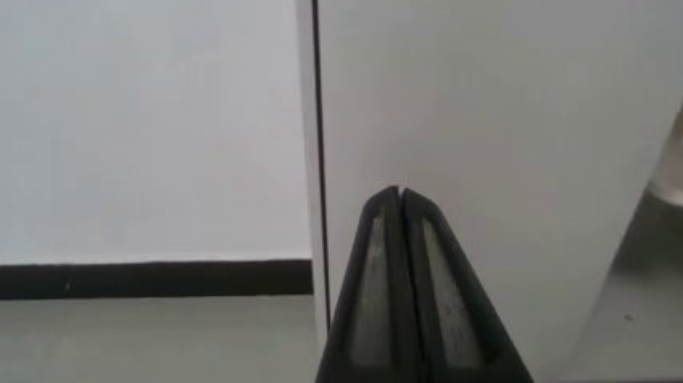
- Report the depth value at the spot at pixel <34, 166>. I need it in cm. Tell me briefly.
- In camera coordinates, the spot at pixel <34, 166> has a depth of 65.2 centimetres.
- Report the depth value at the spot at pixel <469, 158>. I need it in cm. Tell me briefly.
- In camera coordinates, the spot at pixel <469, 158> has a depth of 34.6 centimetres.
- Report the depth value at the spot at pixel <479, 100>. I need it in cm. Tell me briefly.
- In camera coordinates, the spot at pixel <479, 100> has a depth of 32.2 centimetres.
- Report the depth value at the spot at pixel <550, 256>. I need it in cm. Tell me briefly.
- In camera coordinates, the spot at pixel <550, 256> has a depth of 40.7 centimetres.
- Report the depth value at the spot at pixel <342, 29>. I need it in cm. Tell me briefly.
- In camera coordinates, the spot at pixel <342, 29> has a depth of 29.1 centimetres.
- Report the depth value at the spot at pixel <358, 100>. I need it in cm. Tell me briefly.
- In camera coordinates, the spot at pixel <358, 100> has a depth of 31.6 centimetres.
